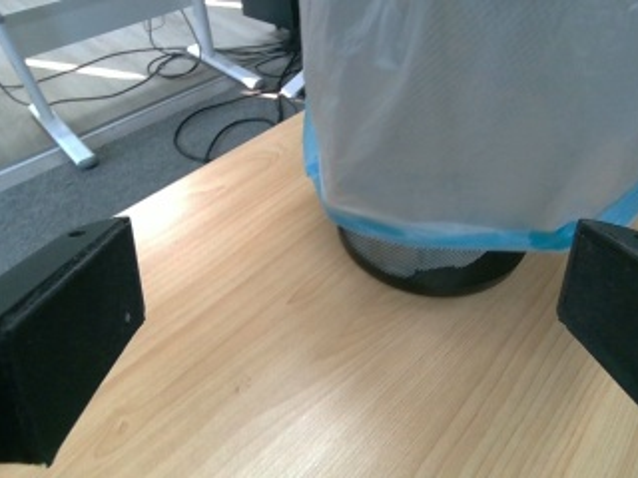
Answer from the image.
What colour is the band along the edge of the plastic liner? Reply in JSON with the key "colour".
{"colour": "blue"}
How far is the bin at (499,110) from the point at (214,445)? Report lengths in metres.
I'd say 0.28 m.
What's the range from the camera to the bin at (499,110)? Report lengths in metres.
Approximately 0.22 m.
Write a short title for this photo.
Lined mesh bin on a wooden table
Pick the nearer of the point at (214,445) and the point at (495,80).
the point at (495,80)
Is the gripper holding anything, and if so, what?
No, the gripper is open and isn't holding anything.
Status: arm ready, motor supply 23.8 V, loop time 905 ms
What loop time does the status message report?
The reported loop time is 905 ms.
